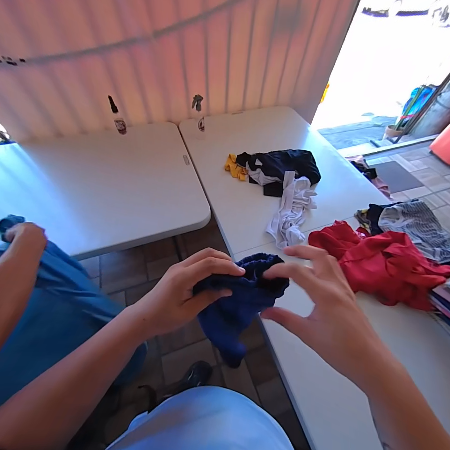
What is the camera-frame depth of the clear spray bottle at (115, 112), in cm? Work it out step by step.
Edge pixels: (107, 96), (126, 133)
Actual span across the line of sight ≈ 20.2 cm
Span in pixels = √((126 − 107)² + (133 − 96)²) = 42 px
Focal length ≈ 200 px
Depth = focal length × actual span ÷ span in pixels = 200 × 20.2 ÷ 42 = 96.2 cm
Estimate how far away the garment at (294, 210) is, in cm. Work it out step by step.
Edge pixels: (305, 176), (280, 249)
Actual span across the line of sight ≈ 30.1 cm
Span in pixels = √((305 − 280)² + (249 − 176)²) = 77 px
Depth = focal length × actual span ÷ span in pixels = 200 × 30.1 ÷ 77 = 78.2 cm
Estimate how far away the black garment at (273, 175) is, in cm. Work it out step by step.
Edge pixels: (236, 162), (314, 157)
Actual span across the line of sight ≈ 34.7 cm
Span in pixels = √((314 − 236)² + (162 − 157)²) = 78 px
Depth = focal length × actual span ÷ span in pixels = 200 × 34.7 ÷ 78 = 89.0 cm
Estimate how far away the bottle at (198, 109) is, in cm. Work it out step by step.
Edge pixels: (198, 94), (200, 131)
Actual span across the line of sight ≈ 18.5 cm
Span in pixels = √((200 − 198)² + (131 − 94)²) = 37 px
Depth = focal length × actual span ÷ span in pixels = 200 × 18.5 ÷ 37 = 100.0 cm
